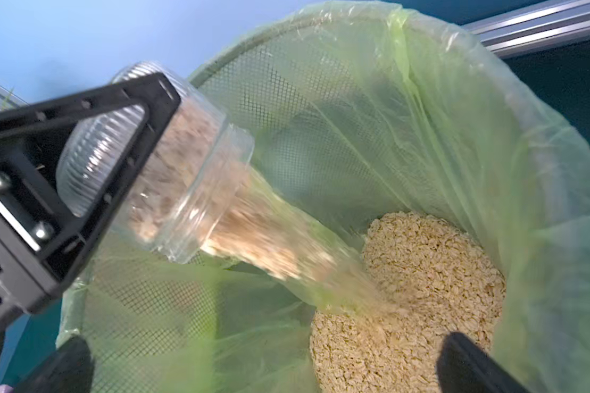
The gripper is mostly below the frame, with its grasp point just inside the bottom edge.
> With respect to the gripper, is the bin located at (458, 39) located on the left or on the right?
Right
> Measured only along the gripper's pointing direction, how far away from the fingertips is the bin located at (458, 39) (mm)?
105mm
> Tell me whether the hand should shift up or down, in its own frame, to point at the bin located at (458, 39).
Up
